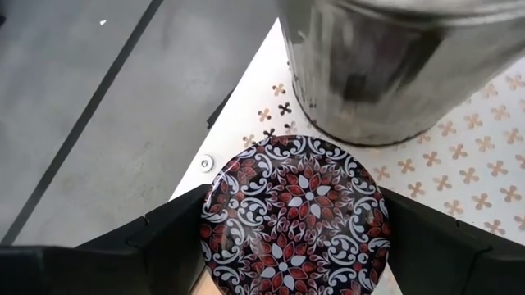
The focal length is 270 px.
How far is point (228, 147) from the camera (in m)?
0.14
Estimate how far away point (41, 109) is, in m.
1.57
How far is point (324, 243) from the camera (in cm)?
8.5
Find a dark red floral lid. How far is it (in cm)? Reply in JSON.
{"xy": [296, 229], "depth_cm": 8.6}
